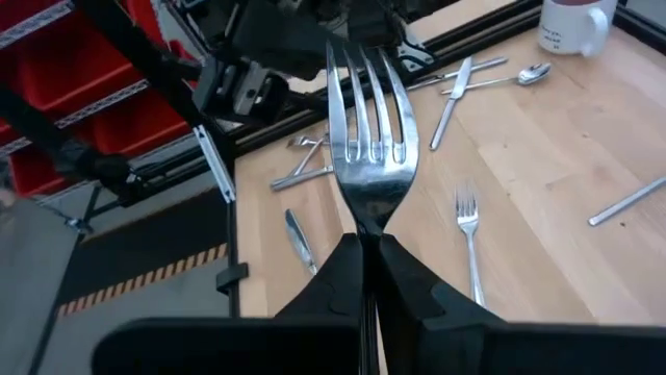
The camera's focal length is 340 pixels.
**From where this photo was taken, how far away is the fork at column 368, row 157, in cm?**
10.9 cm.

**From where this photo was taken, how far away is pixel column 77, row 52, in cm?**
149.6 cm.

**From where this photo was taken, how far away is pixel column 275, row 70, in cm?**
19.1 cm.

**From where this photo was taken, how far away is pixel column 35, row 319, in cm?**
191.8 cm.

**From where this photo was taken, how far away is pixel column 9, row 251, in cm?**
240.5 cm.

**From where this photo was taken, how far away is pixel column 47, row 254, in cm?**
221.6 cm.

